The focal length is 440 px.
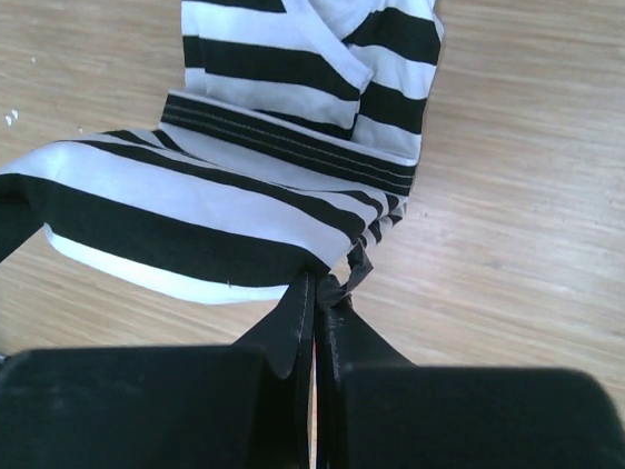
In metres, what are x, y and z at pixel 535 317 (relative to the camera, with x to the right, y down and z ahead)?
(0.137, 0.051, 0.263)

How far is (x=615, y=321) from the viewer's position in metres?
0.247

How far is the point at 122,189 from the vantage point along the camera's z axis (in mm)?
162

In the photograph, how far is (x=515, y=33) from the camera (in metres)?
0.215

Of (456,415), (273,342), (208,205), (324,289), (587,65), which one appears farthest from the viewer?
(587,65)

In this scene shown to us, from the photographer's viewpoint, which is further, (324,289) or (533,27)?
(533,27)

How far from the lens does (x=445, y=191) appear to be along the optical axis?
10.04 inches

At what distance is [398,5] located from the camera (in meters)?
0.223

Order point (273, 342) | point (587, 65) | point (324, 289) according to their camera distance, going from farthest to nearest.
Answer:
1. point (587, 65)
2. point (324, 289)
3. point (273, 342)

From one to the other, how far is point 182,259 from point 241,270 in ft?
0.072

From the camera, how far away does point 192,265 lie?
0.500 feet

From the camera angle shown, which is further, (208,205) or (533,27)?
(533,27)

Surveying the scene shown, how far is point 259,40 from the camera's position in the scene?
0.254m

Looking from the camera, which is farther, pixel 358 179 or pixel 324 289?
pixel 358 179

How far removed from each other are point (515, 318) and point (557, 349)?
0.032 meters

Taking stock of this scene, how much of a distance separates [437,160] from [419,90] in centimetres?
4.1

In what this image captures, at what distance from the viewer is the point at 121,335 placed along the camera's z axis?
0.401 m

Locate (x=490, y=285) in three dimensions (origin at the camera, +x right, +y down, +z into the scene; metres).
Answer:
(0.110, 0.031, 0.266)

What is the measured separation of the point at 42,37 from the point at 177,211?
25.4 cm

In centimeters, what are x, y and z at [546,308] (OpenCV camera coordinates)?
(14.2, 4.5, 25.9)

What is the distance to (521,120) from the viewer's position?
0.747ft

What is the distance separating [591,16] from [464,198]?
10.8 centimetres

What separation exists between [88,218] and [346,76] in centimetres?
15.4
